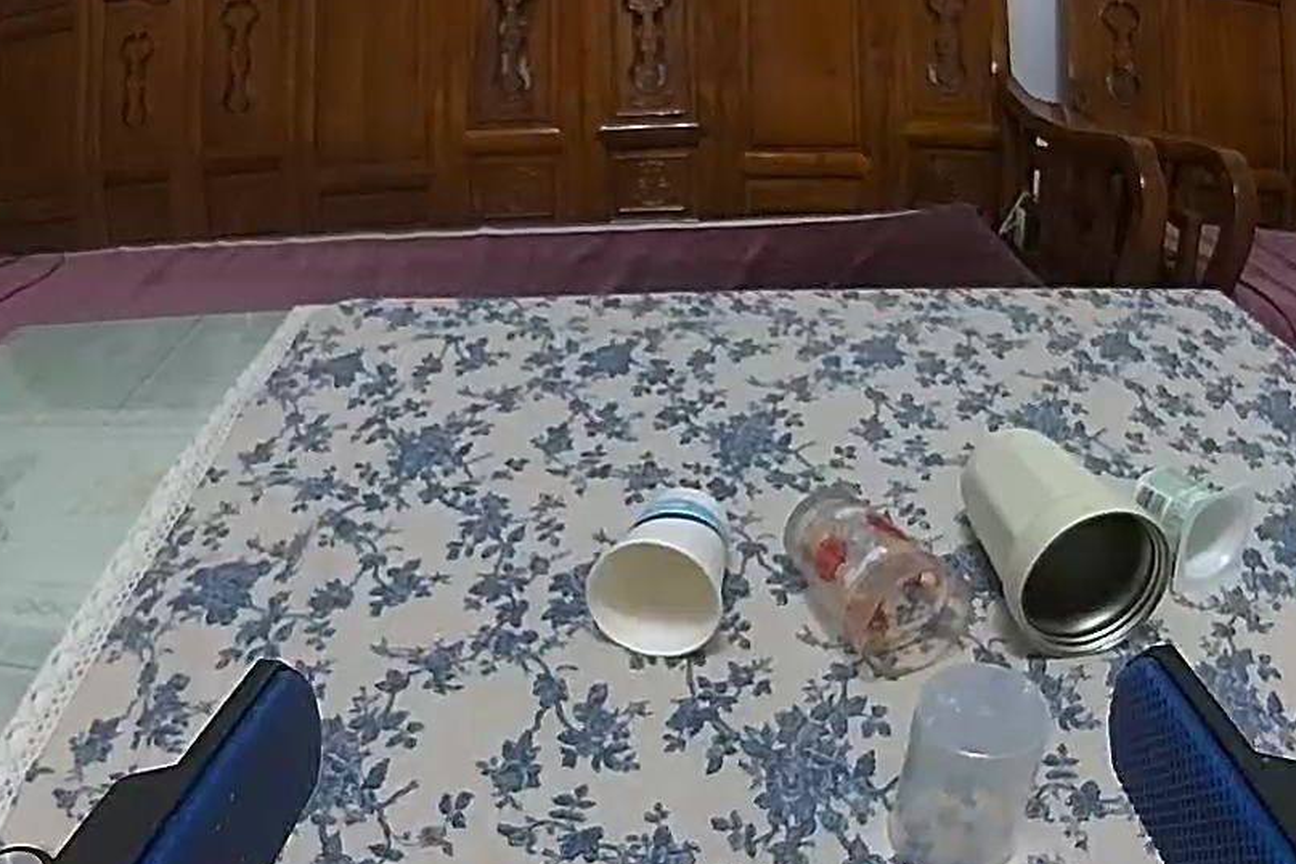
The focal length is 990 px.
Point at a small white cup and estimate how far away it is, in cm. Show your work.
Location: (652, 595)
Edges: (623, 536), (719, 620)
Size in pixels = sqrt((719 - 623)^2 + (620 - 536)^2) = 128 px
Actual size: about 6.5 cm
Depth = focal length * actual size / size in pixels = 990 * 6.5 / 128 = 50.3 cm
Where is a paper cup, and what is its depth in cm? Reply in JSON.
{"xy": [1205, 522], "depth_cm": 54.3}
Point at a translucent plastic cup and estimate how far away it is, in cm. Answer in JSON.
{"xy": [982, 733], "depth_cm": 35.4}
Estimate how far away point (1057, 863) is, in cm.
38.1
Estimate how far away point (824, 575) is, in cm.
51.1
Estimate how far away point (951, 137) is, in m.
1.570
